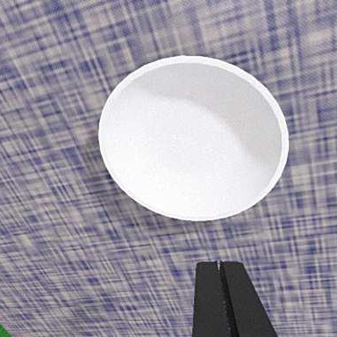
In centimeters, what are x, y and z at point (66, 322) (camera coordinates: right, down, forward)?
(-9.5, 14.2, 33.0)

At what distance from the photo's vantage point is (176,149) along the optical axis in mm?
202

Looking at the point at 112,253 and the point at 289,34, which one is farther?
the point at 112,253

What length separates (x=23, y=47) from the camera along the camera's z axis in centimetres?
18.6

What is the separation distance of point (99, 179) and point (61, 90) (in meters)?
0.061

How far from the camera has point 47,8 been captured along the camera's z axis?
17.3 cm

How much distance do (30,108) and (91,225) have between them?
92mm

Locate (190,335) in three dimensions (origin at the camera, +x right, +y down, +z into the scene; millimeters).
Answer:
(19, 145, 311)

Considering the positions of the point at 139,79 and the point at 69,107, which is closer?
the point at 139,79

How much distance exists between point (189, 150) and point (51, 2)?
10.2cm

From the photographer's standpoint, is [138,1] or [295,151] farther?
[295,151]

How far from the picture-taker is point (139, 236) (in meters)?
0.252

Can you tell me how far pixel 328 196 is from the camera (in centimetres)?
20.9

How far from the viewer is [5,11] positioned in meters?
0.177

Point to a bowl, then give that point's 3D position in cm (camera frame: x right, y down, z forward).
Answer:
(193, 138), at (1.4, -1.7, 19.6)

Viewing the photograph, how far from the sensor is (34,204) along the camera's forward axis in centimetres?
25.1

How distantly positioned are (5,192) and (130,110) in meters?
0.121

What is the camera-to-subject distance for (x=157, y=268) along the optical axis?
268mm
